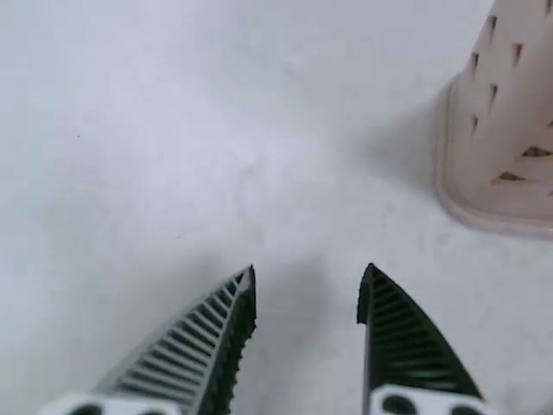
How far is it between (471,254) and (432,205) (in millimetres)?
24

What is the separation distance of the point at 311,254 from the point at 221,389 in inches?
3.12

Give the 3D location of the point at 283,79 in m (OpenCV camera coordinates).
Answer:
(0.003, -0.062, 0.189)

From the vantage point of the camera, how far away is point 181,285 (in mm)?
165

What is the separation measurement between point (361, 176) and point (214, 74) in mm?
91

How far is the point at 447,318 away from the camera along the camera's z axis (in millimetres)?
145

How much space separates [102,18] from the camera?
22.1 cm

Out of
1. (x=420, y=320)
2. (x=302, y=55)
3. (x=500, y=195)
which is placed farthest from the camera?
(x=302, y=55)

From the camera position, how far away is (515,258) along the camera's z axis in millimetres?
148

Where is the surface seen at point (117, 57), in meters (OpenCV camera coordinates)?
(-0.086, -0.081, 0.210)

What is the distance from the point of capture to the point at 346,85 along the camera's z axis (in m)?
0.182

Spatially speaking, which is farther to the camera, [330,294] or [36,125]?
[36,125]

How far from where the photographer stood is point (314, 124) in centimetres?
17.9

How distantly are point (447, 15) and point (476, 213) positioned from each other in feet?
0.327

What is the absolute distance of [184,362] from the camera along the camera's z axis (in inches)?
3.52

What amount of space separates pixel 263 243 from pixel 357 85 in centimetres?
8.5

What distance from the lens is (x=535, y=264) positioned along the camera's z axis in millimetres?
146

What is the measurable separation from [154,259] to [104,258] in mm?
24

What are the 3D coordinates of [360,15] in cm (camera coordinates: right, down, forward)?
(4.1, -9.6, 19.5)

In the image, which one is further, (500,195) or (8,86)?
(8,86)

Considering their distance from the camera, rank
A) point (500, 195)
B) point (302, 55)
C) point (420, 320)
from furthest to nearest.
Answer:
1. point (302, 55)
2. point (500, 195)
3. point (420, 320)

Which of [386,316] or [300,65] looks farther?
[300,65]

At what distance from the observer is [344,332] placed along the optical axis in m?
0.147
